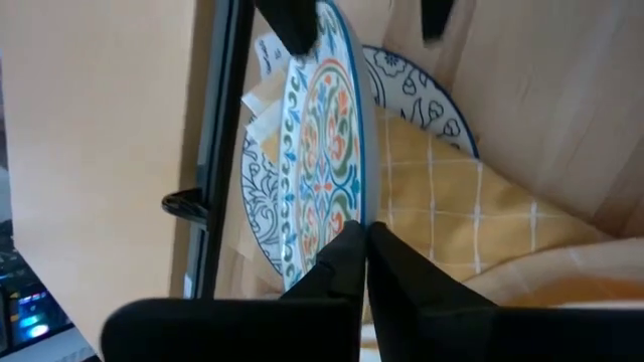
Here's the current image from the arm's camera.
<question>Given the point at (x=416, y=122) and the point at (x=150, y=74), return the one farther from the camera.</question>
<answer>point at (x=150, y=74)</answer>
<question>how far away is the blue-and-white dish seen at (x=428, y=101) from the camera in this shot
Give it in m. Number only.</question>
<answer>0.213</answer>
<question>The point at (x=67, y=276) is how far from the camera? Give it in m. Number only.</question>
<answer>0.728</answer>
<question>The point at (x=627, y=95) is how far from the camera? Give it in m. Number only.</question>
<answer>0.172</answer>
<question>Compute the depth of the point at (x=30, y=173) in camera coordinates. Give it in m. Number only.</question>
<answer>0.778</answer>
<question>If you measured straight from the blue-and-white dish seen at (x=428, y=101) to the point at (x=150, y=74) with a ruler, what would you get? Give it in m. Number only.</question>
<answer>0.384</answer>
